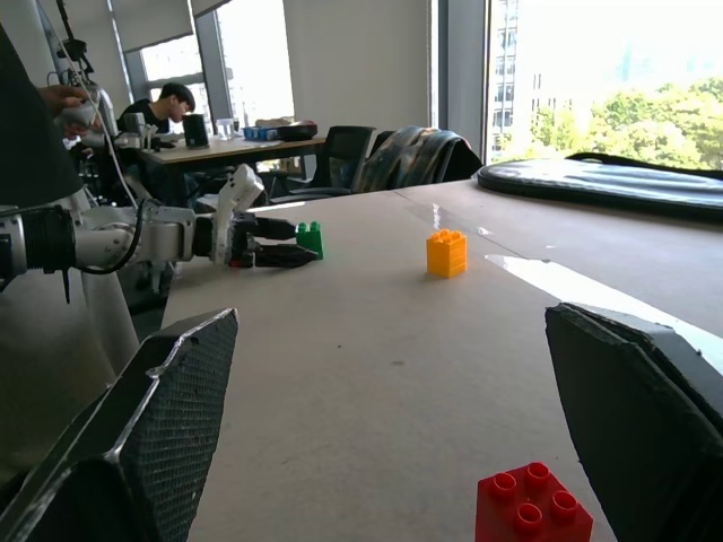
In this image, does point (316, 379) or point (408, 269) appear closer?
point (316, 379)

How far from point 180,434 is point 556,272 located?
17.50 inches

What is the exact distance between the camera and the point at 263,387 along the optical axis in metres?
0.321

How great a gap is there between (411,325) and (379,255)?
0.578ft

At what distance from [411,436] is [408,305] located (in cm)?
17.0

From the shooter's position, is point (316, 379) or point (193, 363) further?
point (316, 379)

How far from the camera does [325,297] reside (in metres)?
0.452

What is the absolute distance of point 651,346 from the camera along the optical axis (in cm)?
7.1

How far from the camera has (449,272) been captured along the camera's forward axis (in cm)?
46.6

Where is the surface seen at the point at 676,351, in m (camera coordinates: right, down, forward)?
(0.051, 0.013, 0.069)

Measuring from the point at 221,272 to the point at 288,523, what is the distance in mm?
368

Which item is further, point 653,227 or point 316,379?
point 653,227

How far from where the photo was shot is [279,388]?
318mm

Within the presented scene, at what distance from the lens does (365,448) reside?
0.258m

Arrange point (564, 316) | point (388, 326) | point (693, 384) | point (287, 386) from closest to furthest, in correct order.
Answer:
point (693, 384) < point (564, 316) < point (287, 386) < point (388, 326)

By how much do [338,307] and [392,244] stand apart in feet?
0.599

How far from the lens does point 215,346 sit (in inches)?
3.47

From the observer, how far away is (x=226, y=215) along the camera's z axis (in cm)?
50.9

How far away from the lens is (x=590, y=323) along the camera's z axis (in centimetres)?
8.5

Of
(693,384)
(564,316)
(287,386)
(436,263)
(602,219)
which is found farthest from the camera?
(602,219)

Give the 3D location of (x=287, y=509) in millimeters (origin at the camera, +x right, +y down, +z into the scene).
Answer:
(-34, 121, 224)

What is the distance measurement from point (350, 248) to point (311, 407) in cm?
30.7

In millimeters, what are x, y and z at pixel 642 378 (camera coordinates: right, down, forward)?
(44, 17, 67)
